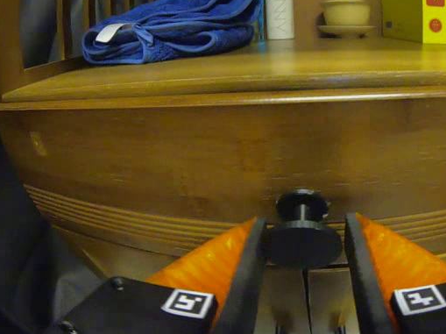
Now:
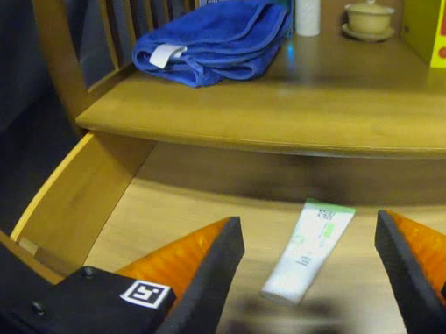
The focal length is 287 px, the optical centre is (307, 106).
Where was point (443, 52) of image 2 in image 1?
[434, 24]
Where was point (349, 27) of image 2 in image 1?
[326, 24]
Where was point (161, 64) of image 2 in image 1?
[107, 39]
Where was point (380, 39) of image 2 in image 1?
[361, 32]
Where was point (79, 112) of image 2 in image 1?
[7, 91]
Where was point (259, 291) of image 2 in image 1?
out of view
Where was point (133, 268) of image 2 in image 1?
on the gripper
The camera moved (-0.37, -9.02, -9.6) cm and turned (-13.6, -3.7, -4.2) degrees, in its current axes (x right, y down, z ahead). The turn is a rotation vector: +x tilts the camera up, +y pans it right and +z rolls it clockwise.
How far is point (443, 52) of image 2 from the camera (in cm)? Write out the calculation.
In image 1: (434, 24)
Lens distortion: too large to triangulate
Depth by eye ~ 38.4 cm
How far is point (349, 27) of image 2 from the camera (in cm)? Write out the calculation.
In image 1: (326, 24)
Lens distortion: too large to triangulate
Depth by eye ~ 50.5 cm
